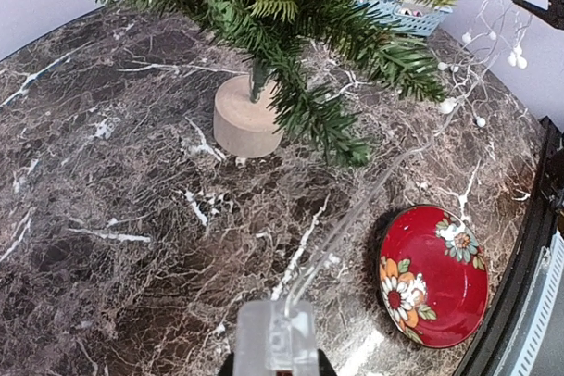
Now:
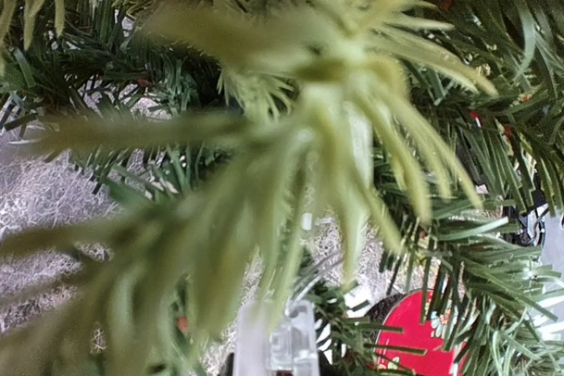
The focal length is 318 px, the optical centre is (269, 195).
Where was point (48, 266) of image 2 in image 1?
[136, 142]
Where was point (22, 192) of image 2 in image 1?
[124, 98]
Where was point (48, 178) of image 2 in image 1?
[145, 91]
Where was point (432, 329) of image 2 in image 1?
[445, 247]
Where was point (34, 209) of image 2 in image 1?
[132, 109]
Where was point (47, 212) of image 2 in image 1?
[141, 111]
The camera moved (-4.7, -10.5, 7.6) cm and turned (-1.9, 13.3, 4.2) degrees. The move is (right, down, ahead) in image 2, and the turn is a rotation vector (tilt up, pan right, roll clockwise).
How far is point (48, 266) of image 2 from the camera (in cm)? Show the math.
Match in image 1: (136, 142)
Lens distortion: too large to triangulate
Depth ≈ 19.5 cm
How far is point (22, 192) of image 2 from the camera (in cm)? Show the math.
Match in image 1: (124, 98)
Lens distortion: too large to triangulate
Depth ≈ 20.8 cm
